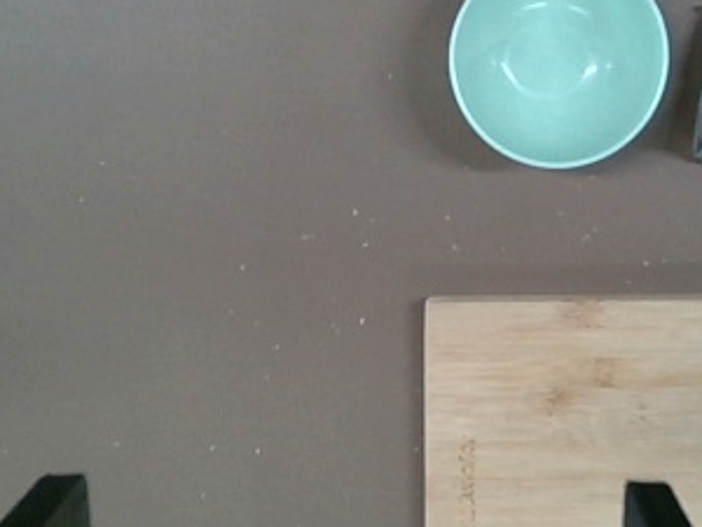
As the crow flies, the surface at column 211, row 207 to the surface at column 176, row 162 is 35 millimeters.
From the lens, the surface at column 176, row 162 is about 565 millimeters away.
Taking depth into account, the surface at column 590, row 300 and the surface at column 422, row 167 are 131 millimeters apart.
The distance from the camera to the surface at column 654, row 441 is 563 millimeters.
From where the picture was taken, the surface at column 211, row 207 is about 569 millimeters away.
